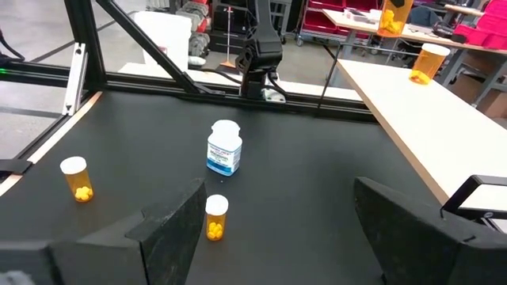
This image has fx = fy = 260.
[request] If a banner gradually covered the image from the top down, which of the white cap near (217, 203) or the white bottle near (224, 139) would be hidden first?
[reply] The white bottle.
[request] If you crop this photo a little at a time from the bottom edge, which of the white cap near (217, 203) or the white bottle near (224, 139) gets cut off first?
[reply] The white cap.
